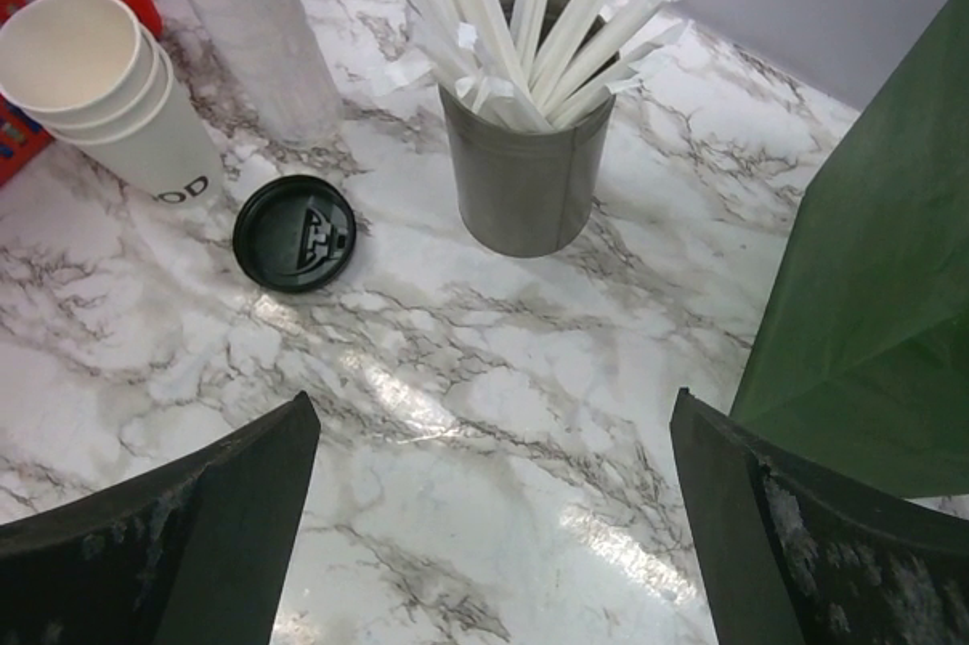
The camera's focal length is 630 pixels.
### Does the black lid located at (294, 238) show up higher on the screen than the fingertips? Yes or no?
yes

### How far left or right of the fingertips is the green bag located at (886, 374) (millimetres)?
157 millimetres to the right

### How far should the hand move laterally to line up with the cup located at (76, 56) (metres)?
0.285 metres to the left

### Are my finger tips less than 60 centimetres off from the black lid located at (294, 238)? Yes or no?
yes

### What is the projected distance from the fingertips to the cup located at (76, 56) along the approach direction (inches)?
12.9 inches

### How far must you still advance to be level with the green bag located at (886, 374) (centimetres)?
6.9 centimetres

